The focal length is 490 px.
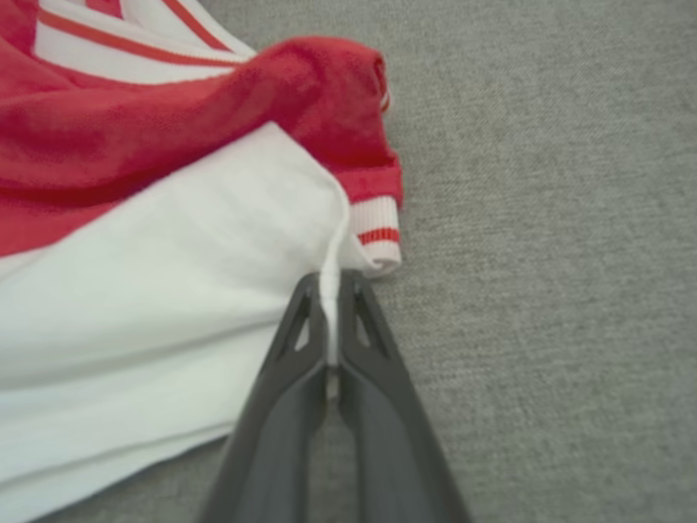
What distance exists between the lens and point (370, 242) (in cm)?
10.8

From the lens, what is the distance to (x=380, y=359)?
79 millimetres

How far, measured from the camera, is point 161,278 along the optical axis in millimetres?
102

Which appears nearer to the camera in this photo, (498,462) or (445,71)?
(498,462)

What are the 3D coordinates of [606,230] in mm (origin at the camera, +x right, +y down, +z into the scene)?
(58, -7, 114)

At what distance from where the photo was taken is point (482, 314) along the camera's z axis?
0.344 feet

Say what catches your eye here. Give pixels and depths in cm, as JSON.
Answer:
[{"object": "white sleeve", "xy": [76, 339], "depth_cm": 9.5}]

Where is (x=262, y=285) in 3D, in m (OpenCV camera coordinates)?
(-0.018, 0.005, 0.103)

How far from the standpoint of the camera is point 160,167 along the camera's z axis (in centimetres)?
11.6

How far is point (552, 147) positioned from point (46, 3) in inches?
5.87

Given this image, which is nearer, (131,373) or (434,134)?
(131,373)

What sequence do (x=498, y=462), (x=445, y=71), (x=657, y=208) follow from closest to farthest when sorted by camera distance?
(x=498, y=462)
(x=657, y=208)
(x=445, y=71)

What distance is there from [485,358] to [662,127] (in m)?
0.081

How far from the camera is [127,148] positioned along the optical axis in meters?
0.114

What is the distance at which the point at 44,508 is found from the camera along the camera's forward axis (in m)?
0.088

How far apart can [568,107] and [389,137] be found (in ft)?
0.160

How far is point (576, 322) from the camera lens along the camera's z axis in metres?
0.103

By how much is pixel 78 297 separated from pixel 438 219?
8.2cm
